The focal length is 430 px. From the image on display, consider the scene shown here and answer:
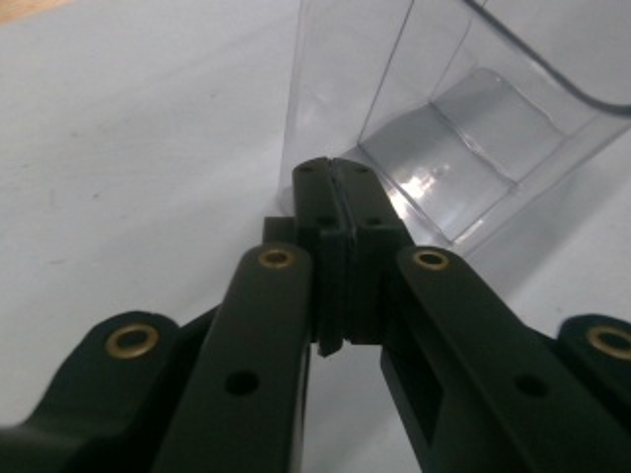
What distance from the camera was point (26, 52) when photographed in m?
0.167

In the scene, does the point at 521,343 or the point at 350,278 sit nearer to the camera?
the point at 521,343

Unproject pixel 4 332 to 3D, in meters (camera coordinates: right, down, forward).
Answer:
(-0.091, 0.028, 0.121)

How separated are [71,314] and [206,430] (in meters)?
0.100

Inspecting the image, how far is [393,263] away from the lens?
8.2cm

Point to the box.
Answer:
[493,109]

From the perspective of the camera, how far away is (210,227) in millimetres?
146

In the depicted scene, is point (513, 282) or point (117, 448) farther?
point (513, 282)

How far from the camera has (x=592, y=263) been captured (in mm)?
160

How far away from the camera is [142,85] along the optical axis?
0.554 ft

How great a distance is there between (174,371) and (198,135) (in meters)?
0.119

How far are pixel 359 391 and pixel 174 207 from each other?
0.086 meters

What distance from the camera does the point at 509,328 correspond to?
0.210ft

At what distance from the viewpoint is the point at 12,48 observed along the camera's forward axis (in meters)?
0.167

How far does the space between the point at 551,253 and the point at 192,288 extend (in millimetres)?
129

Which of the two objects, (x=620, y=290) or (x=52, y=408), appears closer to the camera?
(x=52, y=408)

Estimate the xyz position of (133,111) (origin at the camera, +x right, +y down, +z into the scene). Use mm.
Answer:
(-71, -49, 162)

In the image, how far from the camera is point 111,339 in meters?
0.062
